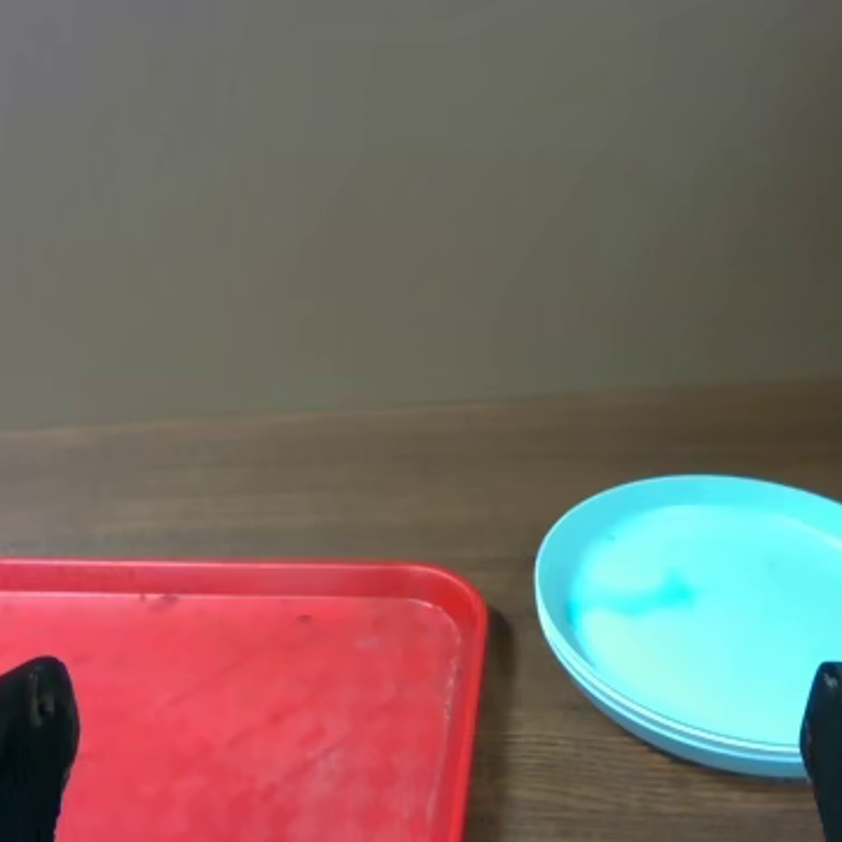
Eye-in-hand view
What is the forward (approach-axis) distance from the jaw tips to the aqua plate at 719,581? (Unit: centimeters) 23.7 centimeters
Is the aqua plate at 719,581 on the gripper's right or left side? right
